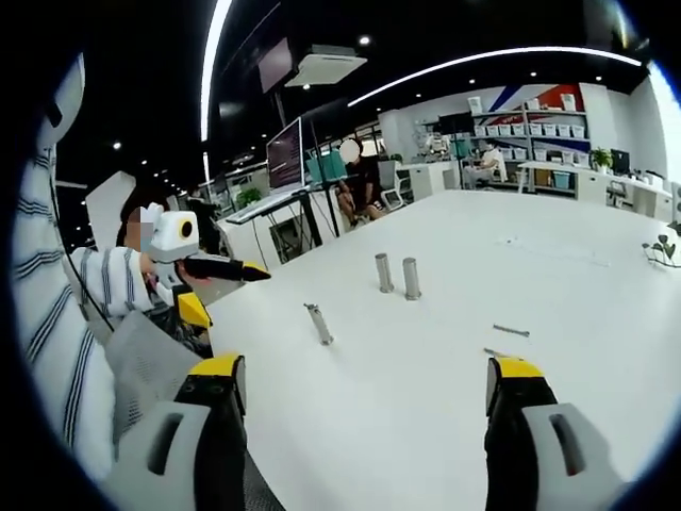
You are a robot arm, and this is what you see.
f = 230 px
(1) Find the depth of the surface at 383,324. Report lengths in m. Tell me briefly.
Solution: The surface at 383,324 sits about 0.31 m away.
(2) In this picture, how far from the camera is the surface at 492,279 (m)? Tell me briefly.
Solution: 0.33 m from the camera.
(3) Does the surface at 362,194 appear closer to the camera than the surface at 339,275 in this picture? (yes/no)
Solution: No.
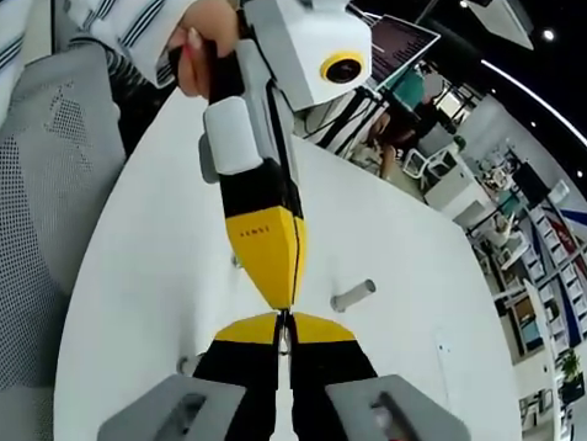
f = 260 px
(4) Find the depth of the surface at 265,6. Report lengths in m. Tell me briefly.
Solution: The surface at 265,6 sits about 0.11 m away.
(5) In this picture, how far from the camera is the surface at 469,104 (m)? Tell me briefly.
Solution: 4.33 m from the camera.
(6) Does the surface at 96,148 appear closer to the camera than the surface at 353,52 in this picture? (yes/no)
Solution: No.
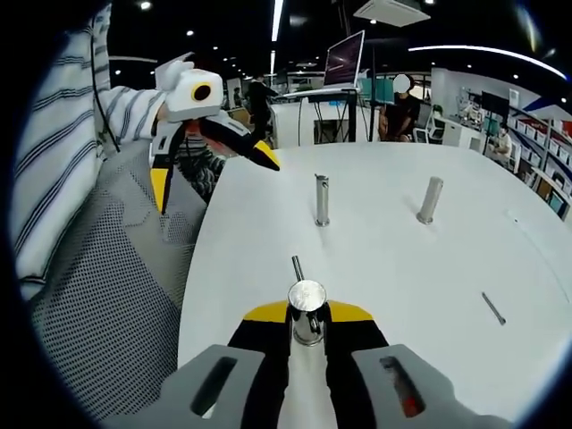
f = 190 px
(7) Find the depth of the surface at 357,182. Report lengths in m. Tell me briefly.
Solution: The surface at 357,182 sits about 0.32 m away.
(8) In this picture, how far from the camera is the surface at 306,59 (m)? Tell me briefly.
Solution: 3.85 m from the camera.
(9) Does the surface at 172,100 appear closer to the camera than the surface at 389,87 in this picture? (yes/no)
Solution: Yes.
